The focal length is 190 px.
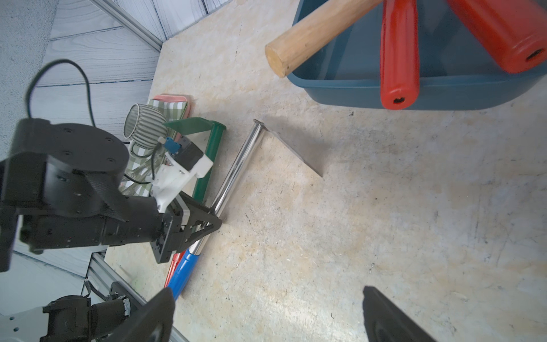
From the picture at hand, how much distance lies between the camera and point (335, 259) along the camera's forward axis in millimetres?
233

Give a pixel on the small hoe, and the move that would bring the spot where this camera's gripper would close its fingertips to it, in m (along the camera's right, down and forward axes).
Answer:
(236, 169), offset (-0.057, -0.069, 0.232)

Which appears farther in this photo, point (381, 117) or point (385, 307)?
point (381, 117)

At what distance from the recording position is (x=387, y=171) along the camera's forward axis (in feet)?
0.72

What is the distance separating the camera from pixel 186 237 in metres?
0.27

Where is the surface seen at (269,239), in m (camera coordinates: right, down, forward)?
(-0.001, 0.082, 0.289)

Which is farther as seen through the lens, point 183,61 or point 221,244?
point 183,61

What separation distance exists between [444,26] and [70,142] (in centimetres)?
38.8

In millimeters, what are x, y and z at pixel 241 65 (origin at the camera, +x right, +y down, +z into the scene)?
(-60, -229, 410)

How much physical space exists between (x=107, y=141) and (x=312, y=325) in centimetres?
28.6

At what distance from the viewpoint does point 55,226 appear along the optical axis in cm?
17.6

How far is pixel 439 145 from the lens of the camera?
0.20 meters

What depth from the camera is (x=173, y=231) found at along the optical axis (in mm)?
235

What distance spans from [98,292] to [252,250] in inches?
19.02

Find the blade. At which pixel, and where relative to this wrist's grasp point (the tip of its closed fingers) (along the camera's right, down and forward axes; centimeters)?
(295,152), offset (3.8, -9.0, 19.5)

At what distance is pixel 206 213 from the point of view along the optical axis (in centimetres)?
30.0

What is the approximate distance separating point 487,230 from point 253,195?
270 millimetres

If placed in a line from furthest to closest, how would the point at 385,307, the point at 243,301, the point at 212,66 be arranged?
the point at 212,66
the point at 243,301
the point at 385,307

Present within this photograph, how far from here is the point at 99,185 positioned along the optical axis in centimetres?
16.3
